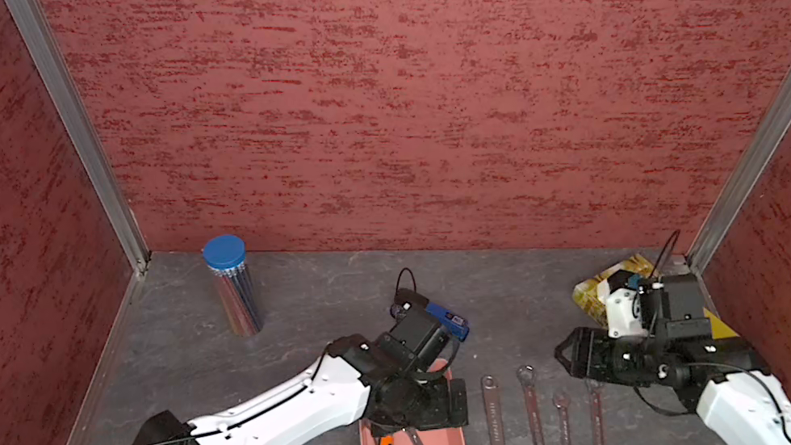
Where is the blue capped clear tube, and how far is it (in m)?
(224, 255), 0.954 m
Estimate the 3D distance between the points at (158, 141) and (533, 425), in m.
0.83
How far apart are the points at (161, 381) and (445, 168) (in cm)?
64.8
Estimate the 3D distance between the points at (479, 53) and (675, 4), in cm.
29.5
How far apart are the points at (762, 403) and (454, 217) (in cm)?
75.1
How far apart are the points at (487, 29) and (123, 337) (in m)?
0.87
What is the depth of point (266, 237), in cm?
123.1
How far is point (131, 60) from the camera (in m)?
0.94
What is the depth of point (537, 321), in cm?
113.9
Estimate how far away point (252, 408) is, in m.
0.53
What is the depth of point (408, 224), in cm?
121.3
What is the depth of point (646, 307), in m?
0.66
